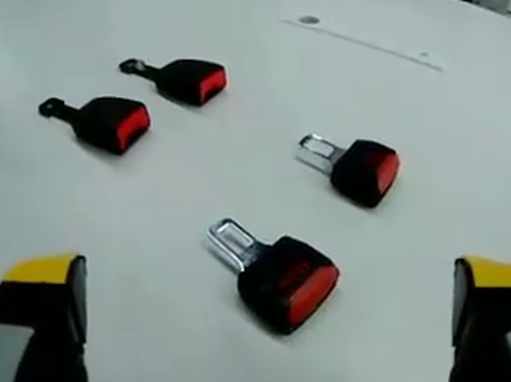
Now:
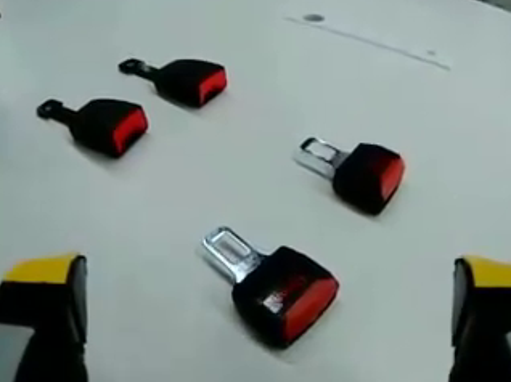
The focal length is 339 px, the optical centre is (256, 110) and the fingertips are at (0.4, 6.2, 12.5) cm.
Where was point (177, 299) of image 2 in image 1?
[179, 292]
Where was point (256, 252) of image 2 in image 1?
[259, 243]
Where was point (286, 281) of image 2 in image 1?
[288, 270]
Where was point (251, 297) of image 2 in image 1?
[255, 285]
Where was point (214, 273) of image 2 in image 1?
[218, 264]
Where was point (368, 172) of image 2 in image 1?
[365, 167]
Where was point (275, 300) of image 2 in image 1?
[278, 288]
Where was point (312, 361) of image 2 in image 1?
[314, 348]
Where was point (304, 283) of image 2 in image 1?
[307, 270]
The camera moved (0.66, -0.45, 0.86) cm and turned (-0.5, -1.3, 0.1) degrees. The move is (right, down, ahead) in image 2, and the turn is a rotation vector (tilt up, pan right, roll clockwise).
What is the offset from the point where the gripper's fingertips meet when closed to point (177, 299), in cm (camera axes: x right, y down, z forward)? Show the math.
Same point in image 1: (179, 292)
Lens distortion: too large to triangulate
Depth ≈ 18.0 cm
Right of the camera ≈ -4.8 cm
Down from the camera ≈ 11.5 cm
Offset = (right, down, depth) − fingertips = (-4.8, 11.5, 18.0) − (0.4, 6.2, 12.5) = (-5.2, 5.3, 5.5) cm
Between the fingers? no
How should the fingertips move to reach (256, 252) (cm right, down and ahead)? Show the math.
Same point in image 1: (259, 243)
Lens distortion: too large to triangulate
Depth ≈ 20.6 cm
Right of the camera ≈ 0.0 cm
Down from the camera ≈ 9.2 cm
Offset = (right, down, depth) − fingertips = (0.0, 9.2, 20.6) − (0.4, 6.2, 12.5) = (-0.4, 3.0, 8.1) cm
Between the fingers? no
